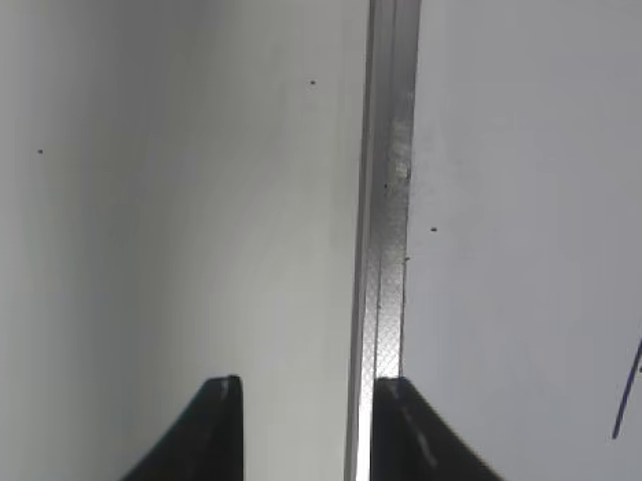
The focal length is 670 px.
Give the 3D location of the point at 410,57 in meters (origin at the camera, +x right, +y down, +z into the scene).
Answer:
(0.037, -0.076, 0.284)

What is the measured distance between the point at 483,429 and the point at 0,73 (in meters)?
0.25

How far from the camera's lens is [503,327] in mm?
291

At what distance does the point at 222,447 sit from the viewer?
92 mm

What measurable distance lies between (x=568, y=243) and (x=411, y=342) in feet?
0.26

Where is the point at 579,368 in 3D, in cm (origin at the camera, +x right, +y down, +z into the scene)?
(10.9, 5.5, 29.4)

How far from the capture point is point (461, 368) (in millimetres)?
290

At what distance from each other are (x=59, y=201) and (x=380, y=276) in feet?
0.45

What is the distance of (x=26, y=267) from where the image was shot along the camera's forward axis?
27.5cm

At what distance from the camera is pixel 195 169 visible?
0.914ft

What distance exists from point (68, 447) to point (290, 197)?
0.14 meters

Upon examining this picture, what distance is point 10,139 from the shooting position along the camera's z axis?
0.894 ft

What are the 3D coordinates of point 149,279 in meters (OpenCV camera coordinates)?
(-0.072, 0.016, 0.279)

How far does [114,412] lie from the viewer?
28.1cm

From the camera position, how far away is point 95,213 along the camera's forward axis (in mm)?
277

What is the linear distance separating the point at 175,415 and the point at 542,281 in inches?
6.50

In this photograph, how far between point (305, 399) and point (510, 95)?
0.15 meters

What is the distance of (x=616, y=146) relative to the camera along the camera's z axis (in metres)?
0.29
